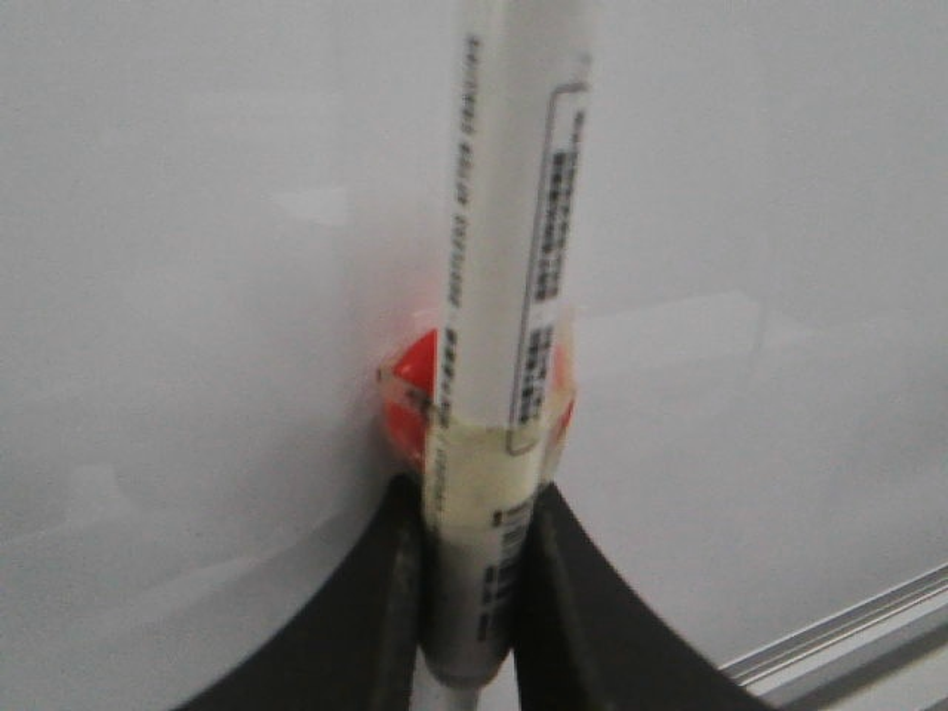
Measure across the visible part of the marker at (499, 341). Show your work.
Actual size ~ 1.5 cm
Edge pixels: (439, 337), (552, 346)
Size in pixels = sqrt((552 - 439)**2 + (346 - 337)**2) = 113 px
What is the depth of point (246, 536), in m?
0.12
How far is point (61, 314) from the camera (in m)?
0.10
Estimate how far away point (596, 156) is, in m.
0.12
